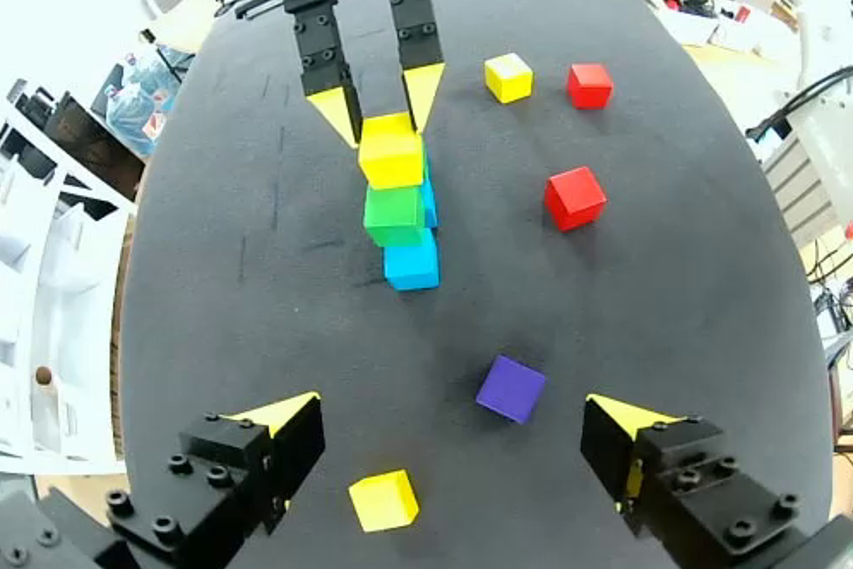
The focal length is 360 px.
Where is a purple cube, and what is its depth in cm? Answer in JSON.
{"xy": [511, 386], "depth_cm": 19.0}
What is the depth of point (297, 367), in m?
0.233
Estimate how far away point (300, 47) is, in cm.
15.2
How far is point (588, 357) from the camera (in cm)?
21.9
